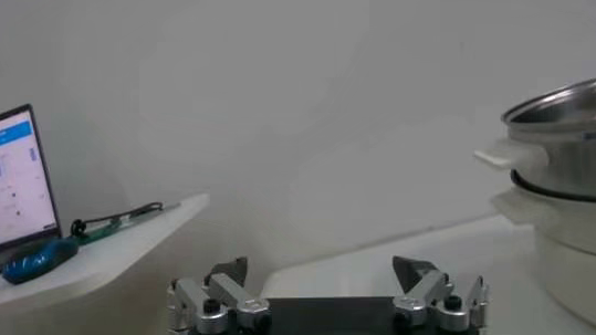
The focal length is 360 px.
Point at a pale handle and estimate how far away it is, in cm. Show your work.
Pixel: (509, 155)
Edge pixels: (474, 153), (547, 156)
Span in the image = √((547 - 474)² + (156 - 153)²) = 73 px
Actual span ≈ 7.9 cm
Depth = focal length · actual span / span in the image = 360 · 7.9 / 73 = 39.0 cm
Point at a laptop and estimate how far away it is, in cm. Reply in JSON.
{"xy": [0, 205], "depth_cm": 66.7}
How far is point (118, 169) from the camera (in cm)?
77.1
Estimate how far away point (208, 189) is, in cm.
75.4
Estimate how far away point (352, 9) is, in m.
0.646
